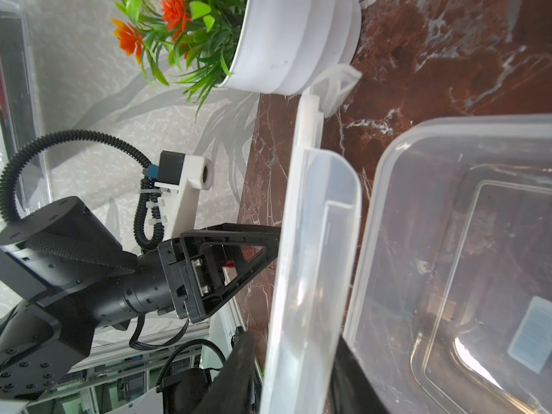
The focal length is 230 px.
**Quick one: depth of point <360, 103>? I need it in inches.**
approximately 8.6 in

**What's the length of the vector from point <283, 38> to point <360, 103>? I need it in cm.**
approximately 8.9 cm

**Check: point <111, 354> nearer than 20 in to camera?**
no

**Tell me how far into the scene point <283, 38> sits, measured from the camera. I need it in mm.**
approximately 179 mm

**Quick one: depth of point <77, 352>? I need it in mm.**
approximately 211 mm

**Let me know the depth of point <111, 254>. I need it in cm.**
approximately 21.0 cm

